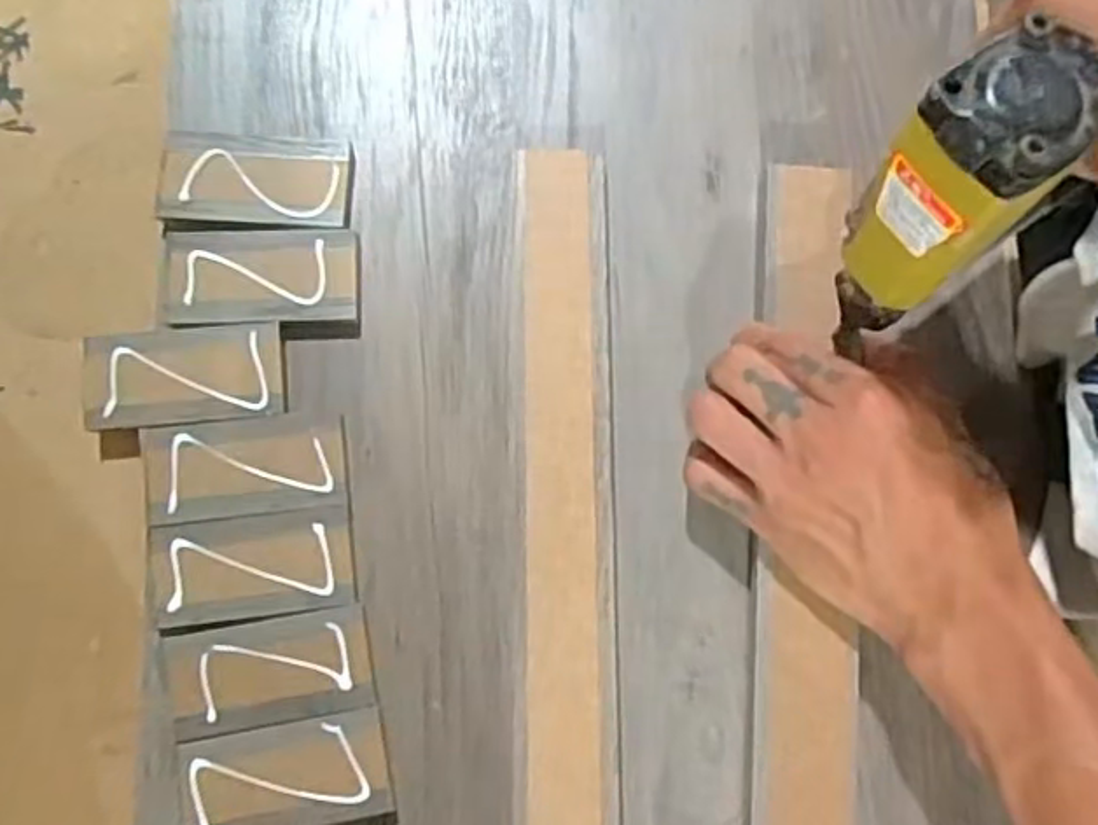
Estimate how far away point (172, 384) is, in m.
0.409
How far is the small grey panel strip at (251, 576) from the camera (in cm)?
39.9
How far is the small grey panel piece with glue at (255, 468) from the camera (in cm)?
40.6
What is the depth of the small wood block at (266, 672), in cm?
39.1
